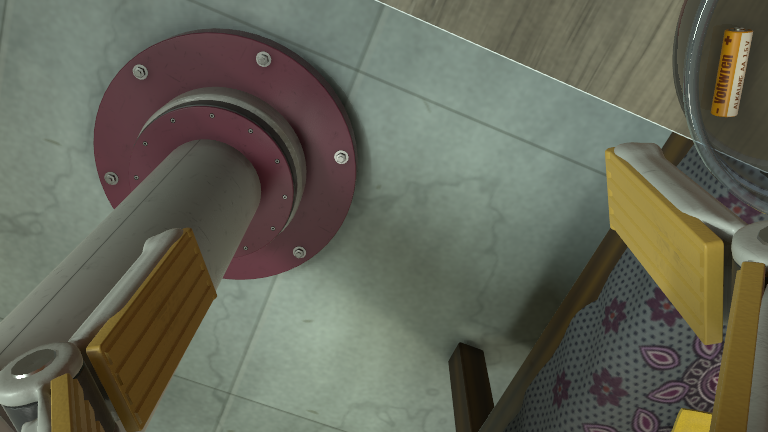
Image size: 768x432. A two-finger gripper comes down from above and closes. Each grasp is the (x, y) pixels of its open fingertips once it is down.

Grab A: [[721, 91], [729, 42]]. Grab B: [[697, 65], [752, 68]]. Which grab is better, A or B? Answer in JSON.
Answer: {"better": "B", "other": "too_narrow"}

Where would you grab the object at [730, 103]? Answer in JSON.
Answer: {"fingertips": [[694, 71], [754, 68]]}

